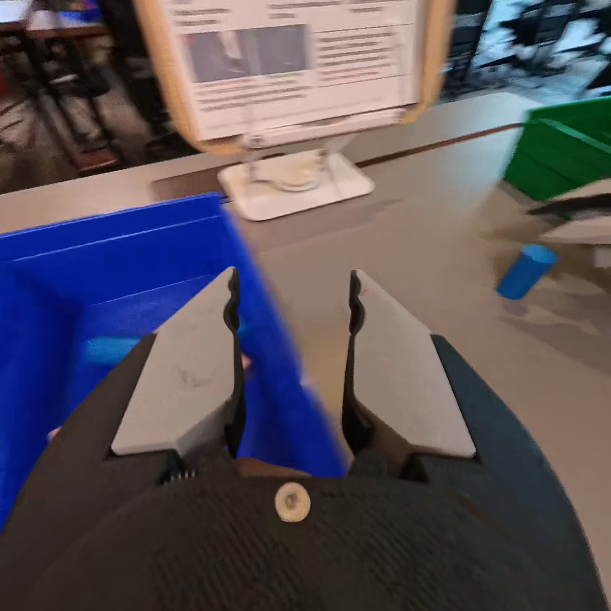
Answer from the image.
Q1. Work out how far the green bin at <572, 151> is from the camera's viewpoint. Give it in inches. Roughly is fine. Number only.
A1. 16

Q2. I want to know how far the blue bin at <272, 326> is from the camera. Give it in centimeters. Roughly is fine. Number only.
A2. 22

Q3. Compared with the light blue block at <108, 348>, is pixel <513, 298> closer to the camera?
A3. no

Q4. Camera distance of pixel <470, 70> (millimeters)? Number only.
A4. 2961

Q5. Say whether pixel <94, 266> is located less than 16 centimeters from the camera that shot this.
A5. no

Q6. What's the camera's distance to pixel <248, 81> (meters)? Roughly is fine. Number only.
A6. 0.30

